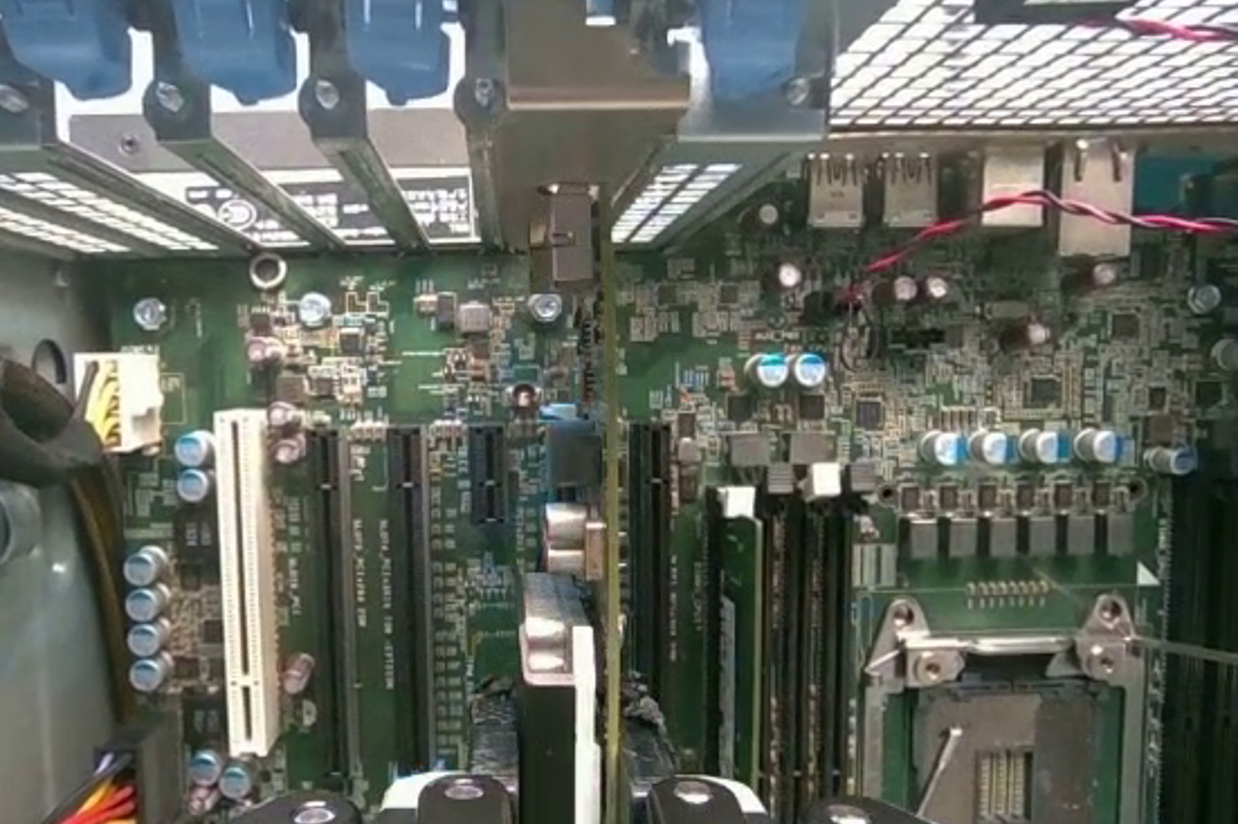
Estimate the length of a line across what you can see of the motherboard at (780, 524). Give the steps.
Actual size ≈ 27.4 cm
Edges: (126, 458), (1166, 563)
Size in the image = √((1166 - 126)² + (563 - 458)²) = 1045 px
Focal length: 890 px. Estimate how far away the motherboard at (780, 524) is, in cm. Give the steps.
Distance = focal length × actual size / size in the image = 890 × 27.4 / 1045 = 23.3 cm
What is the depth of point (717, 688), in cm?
22.8
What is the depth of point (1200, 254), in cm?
22.6
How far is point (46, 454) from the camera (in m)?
0.170
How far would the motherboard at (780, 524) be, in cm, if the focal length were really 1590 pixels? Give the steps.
Distance = focal length × actual size / size in the image = 1590 × 27.4 / 1045 = 41.7 cm
